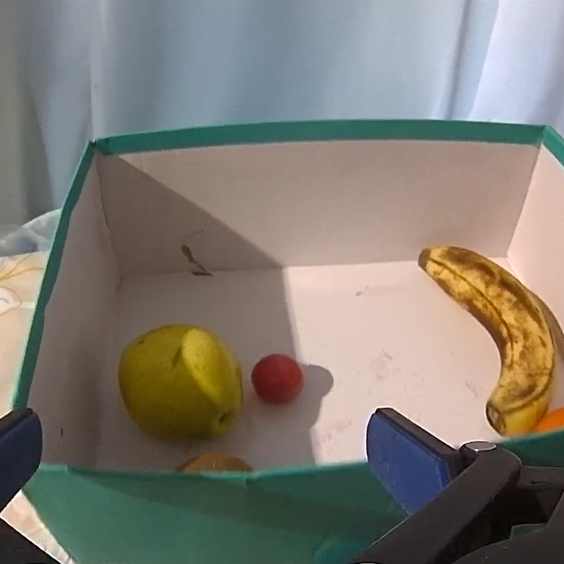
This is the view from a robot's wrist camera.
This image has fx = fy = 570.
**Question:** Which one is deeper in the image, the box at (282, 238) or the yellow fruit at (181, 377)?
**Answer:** The box

